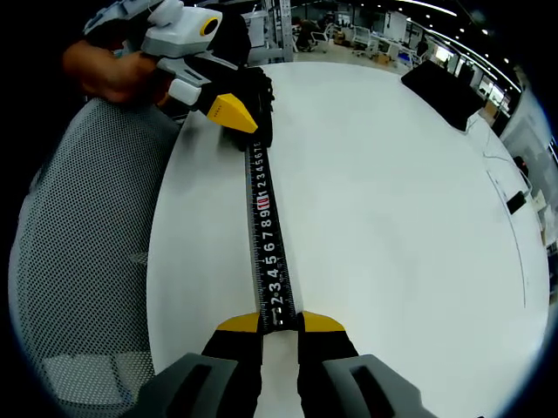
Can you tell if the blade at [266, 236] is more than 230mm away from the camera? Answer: no
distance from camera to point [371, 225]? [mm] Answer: 155mm
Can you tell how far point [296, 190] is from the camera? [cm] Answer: 18cm
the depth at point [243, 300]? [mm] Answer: 135mm
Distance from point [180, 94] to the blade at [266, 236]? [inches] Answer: 6in
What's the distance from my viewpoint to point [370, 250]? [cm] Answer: 15cm
